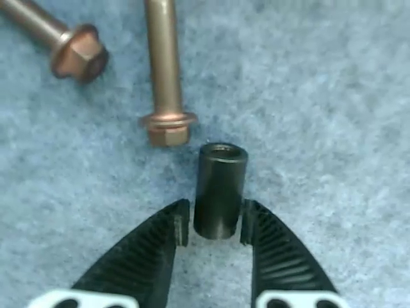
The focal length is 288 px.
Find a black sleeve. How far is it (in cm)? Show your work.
Position in the image: (221, 186)
Edges: (216, 238), (224, 142)
Size in the image = √((224 - 216)² + (238 - 142)²) = 96 px
Actual size ≈ 3.7 cm
Depth = focal length · actual size / size in the image = 288 · 3.7 / 96 = 11.1 cm
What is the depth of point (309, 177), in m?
0.12
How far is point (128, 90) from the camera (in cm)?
10.7
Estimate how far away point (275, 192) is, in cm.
12.0
